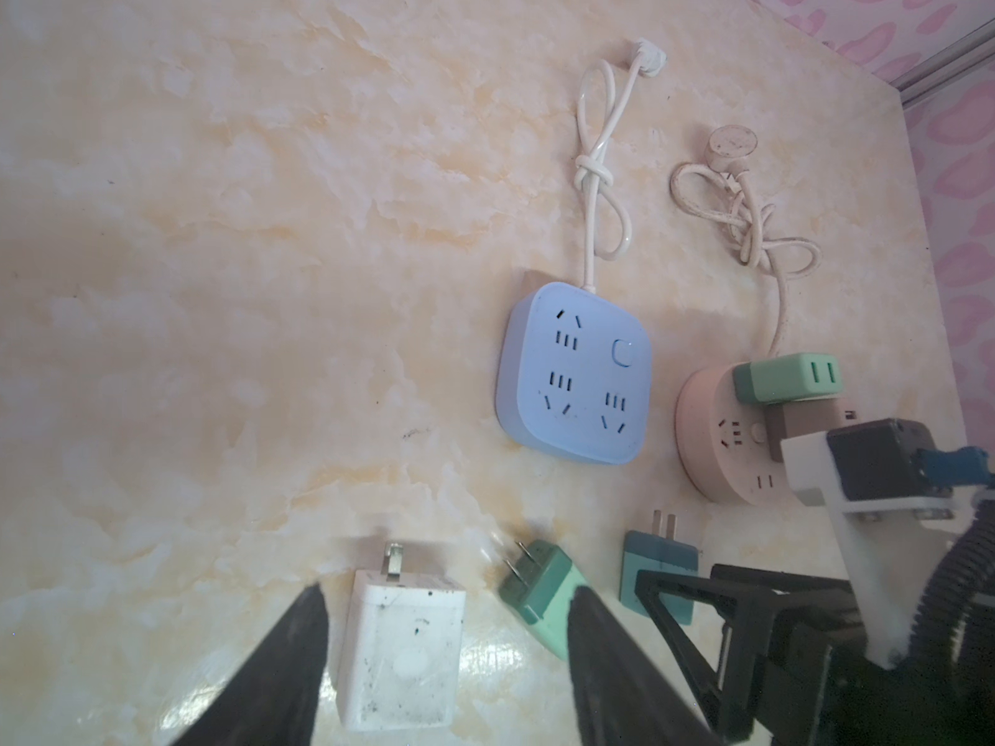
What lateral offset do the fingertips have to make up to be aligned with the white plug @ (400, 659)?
0.019 metres to the left
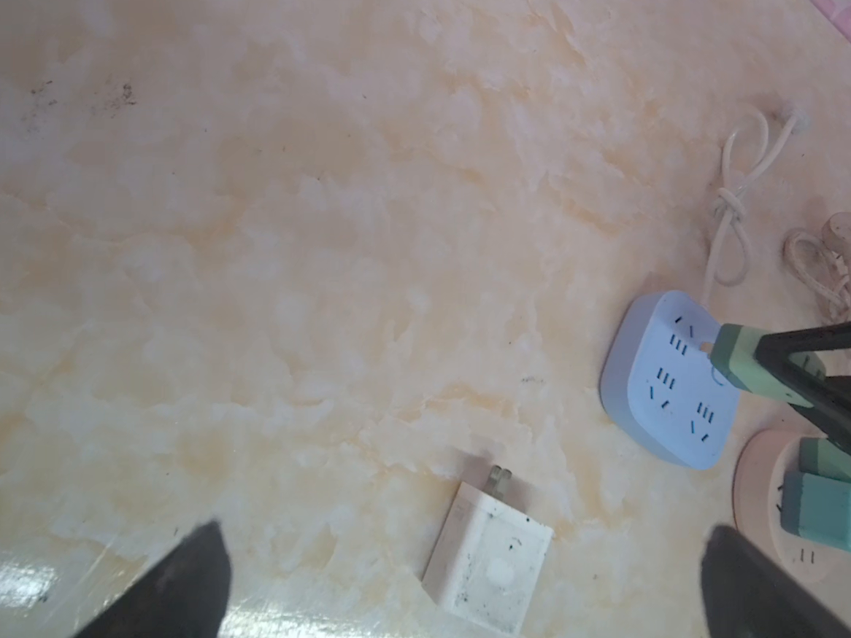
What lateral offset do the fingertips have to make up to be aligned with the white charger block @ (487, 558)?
0.017 metres to the right
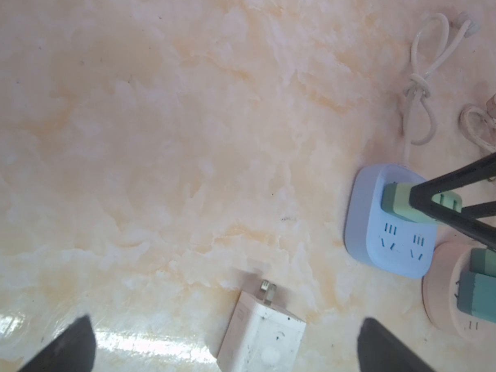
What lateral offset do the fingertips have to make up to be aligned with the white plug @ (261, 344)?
0.031 metres to the right
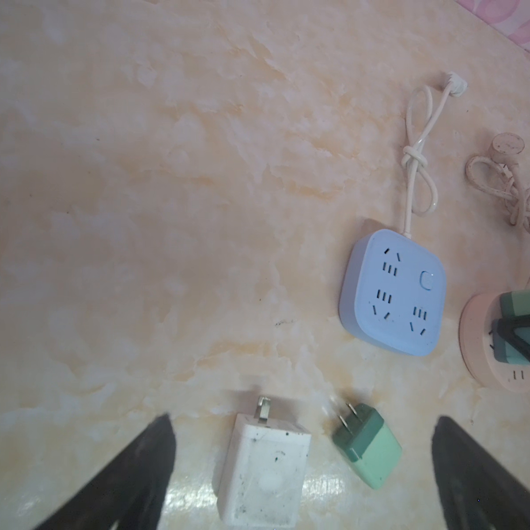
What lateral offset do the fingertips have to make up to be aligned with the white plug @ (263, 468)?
0.023 metres to the left
